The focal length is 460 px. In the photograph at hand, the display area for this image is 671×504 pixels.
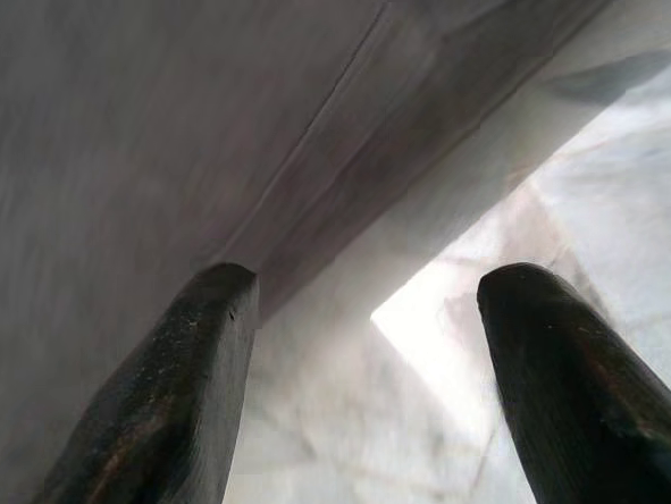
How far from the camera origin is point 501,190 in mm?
638

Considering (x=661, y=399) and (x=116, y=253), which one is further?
(x=116, y=253)

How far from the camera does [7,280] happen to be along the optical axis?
0.309 metres

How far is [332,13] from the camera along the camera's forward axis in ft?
0.916

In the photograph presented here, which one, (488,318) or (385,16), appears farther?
(385,16)

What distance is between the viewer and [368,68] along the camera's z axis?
0.300 m

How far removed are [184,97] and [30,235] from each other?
137 mm

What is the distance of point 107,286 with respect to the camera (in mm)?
325

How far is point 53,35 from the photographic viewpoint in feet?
0.932

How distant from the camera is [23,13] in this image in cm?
28.7

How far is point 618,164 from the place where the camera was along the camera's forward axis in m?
0.595

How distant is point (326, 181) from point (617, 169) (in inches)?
17.52

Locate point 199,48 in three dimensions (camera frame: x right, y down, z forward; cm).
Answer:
(-8.2, -12.2, 27.7)

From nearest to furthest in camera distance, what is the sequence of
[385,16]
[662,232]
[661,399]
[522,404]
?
[661,399], [522,404], [385,16], [662,232]

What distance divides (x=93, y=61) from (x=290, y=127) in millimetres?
124

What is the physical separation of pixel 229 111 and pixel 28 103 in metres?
0.126

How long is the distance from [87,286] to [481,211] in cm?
50.4

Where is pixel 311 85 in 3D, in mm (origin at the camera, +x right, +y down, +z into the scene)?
(-15, -105, 293)

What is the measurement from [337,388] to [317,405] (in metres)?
0.042

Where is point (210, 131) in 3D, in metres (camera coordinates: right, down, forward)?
(-0.078, -0.076, 0.290)

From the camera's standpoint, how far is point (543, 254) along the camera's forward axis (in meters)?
0.612

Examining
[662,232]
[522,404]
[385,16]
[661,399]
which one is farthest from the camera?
[662,232]
